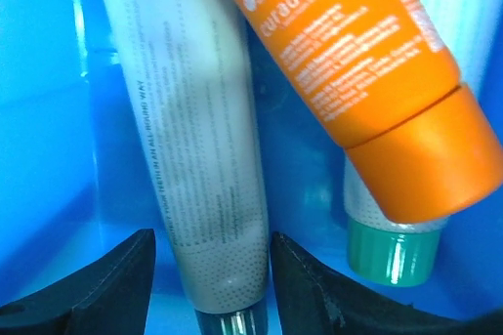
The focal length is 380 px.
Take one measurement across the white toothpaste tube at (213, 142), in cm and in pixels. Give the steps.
Actual size ≈ 3.5 cm
Opposite edges: (148, 159), (256, 131)
Size in pixels = √((256 - 148)² + (159 - 131)²) = 112 px
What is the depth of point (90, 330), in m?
0.077
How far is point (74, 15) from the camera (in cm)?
12.8
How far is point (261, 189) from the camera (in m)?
0.131
